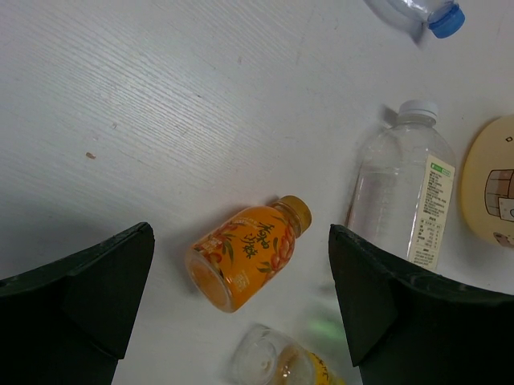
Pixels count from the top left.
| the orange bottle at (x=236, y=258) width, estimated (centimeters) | 5.9 |
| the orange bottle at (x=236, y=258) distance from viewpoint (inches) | 9.3 |
